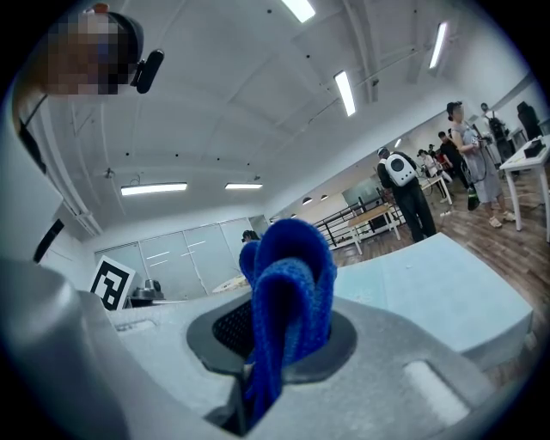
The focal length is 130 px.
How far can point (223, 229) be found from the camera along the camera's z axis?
362.3 centimetres

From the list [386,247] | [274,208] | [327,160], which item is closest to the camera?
[386,247]

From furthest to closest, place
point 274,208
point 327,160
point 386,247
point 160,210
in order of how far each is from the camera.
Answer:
point 274,208 → point 327,160 → point 160,210 → point 386,247

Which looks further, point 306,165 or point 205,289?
point 306,165

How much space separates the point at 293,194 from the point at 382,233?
3060mm

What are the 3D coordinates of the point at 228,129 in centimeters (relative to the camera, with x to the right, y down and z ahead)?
(-102.5, -197.2, 235.2)

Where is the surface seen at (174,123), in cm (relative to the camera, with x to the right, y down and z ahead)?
(-180.6, -174.8, 163.0)

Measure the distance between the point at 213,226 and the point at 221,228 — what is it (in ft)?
0.760

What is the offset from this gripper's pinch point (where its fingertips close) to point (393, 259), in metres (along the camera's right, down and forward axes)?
(0.745, 0.193, 0.523)

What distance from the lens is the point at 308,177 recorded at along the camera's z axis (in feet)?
13.305

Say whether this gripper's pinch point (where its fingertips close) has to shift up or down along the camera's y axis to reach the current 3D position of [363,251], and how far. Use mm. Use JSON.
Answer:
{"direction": "down", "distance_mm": 656}

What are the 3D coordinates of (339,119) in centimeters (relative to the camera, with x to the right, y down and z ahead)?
(188.4, -301.3, 305.0)

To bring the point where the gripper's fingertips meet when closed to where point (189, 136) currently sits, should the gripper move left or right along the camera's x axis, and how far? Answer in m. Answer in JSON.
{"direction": "left", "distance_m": 1.719}

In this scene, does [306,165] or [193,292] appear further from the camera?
[306,165]

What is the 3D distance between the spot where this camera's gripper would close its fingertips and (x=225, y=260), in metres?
3.607

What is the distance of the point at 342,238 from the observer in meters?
4.479

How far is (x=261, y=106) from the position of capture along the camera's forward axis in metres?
2.132

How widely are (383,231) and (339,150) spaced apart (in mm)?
2655

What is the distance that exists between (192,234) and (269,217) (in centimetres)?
299.1

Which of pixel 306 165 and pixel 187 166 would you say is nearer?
pixel 187 166

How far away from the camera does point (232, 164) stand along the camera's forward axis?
3.418 m

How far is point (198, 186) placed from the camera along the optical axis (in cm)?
337.5

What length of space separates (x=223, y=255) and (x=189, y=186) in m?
2.157

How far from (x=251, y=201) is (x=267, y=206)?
76.0 cm

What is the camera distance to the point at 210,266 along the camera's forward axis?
293.9cm

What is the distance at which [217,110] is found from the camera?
184.8 cm

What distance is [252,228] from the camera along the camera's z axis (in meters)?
4.444
